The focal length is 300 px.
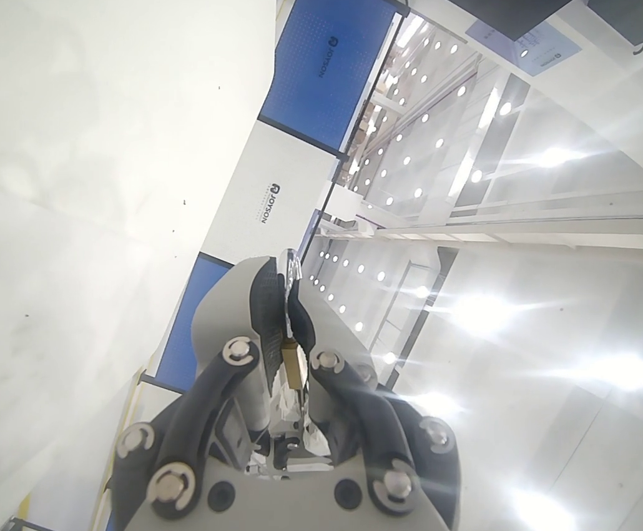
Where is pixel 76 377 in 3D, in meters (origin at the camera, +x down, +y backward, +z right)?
(0.100, -0.239, -0.222)

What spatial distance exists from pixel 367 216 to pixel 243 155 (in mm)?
3811

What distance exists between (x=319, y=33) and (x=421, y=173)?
12.036ft

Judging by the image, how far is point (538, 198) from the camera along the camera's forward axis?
3.791 metres

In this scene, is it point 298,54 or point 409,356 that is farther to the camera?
point 409,356

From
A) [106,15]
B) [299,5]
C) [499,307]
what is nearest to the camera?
[106,15]

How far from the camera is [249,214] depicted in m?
3.121

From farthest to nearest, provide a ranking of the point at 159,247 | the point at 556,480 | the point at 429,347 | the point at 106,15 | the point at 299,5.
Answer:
the point at 429,347 > the point at 299,5 > the point at 556,480 > the point at 159,247 > the point at 106,15

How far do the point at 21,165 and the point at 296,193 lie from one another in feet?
10.293

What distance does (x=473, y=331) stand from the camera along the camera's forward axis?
3879 millimetres

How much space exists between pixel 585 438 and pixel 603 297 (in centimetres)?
128.0

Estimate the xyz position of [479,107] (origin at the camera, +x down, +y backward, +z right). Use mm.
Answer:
(-2540, -5101, 2540)

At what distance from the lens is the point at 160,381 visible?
3.104m

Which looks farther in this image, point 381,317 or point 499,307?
point 381,317

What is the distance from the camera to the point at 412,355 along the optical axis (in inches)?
182.98

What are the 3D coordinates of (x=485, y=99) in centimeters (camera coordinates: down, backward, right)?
(-263.9, -501.7, 260.0)

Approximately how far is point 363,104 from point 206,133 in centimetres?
325.2

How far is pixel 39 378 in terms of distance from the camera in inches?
7.11

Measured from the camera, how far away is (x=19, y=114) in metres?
0.106

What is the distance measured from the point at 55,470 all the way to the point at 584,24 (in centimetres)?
538.2

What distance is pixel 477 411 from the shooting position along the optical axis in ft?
11.260

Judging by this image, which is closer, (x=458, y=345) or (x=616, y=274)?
(x=616, y=274)

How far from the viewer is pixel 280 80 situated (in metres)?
3.054
